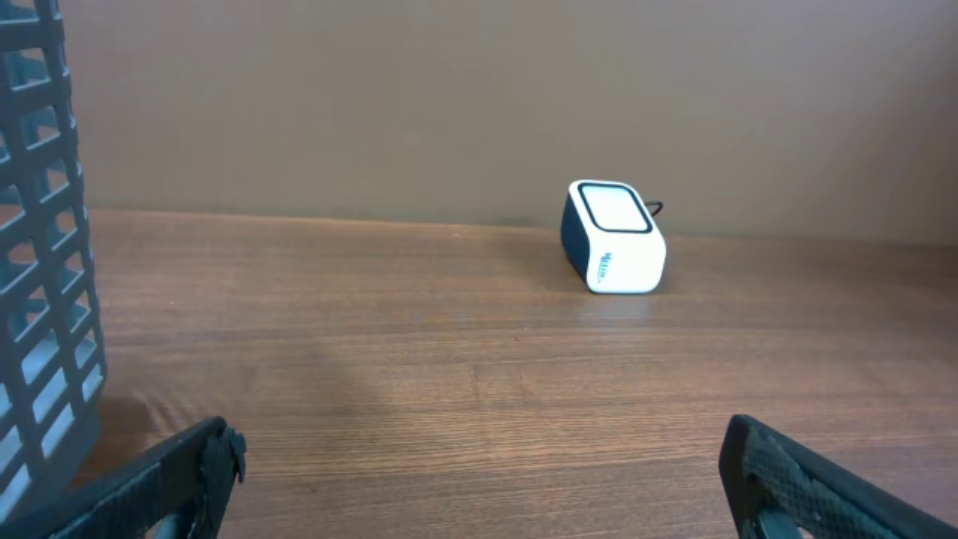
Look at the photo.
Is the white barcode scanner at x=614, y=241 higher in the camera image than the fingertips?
Yes.
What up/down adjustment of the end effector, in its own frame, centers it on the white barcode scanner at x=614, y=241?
Down by 12.4 cm.
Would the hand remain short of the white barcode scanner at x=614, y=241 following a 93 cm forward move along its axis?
No.
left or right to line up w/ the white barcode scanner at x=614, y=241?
right
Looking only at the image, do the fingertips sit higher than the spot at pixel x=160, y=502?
Yes.
